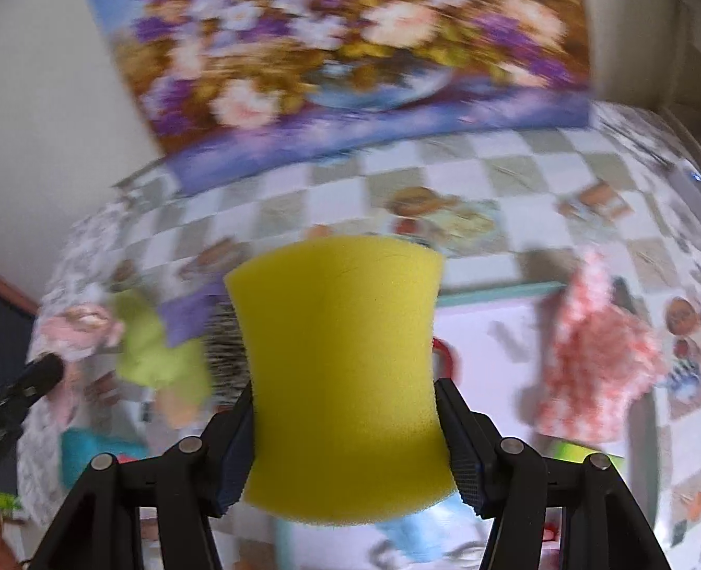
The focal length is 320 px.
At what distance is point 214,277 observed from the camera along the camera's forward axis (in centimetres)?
34.2

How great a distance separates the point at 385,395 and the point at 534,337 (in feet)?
0.644

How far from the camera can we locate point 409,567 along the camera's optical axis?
16.8 centimetres

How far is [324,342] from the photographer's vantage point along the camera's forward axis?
0.281 feet

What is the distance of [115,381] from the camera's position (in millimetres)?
318

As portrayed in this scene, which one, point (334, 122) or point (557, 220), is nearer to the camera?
point (557, 220)

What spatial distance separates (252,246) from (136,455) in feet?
0.871

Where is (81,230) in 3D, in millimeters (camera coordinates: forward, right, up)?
(539, -619, 133)

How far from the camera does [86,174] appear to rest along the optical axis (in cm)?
47.4

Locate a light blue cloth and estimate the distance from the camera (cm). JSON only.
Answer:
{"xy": [420, 530], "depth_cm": 15.4}

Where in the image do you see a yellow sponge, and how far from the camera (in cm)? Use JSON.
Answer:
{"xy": [342, 373], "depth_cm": 8.5}

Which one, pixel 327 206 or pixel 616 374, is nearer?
pixel 616 374

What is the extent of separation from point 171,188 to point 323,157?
27.4 centimetres

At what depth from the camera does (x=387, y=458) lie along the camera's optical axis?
8.0 cm

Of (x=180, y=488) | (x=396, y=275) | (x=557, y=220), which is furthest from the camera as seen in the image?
(x=557, y=220)

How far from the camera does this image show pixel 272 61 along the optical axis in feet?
0.957

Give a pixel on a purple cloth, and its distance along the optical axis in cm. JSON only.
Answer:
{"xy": [190, 318], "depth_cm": 28.9}

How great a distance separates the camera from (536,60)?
10.14 inches

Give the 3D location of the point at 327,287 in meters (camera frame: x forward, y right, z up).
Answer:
(0.087, -0.006, -0.001)

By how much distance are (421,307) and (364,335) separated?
2.1cm

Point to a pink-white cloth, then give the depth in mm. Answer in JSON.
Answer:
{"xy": [598, 368], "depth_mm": 161}
